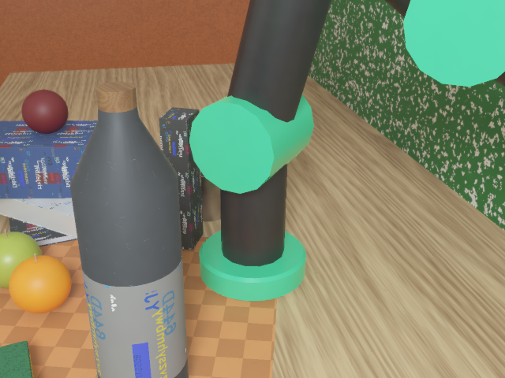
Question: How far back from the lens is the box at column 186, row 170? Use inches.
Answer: About 29.6 inches.

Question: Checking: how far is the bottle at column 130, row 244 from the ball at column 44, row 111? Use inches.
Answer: About 18.0 inches.

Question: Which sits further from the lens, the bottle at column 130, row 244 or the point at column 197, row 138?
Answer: The point at column 197, row 138.

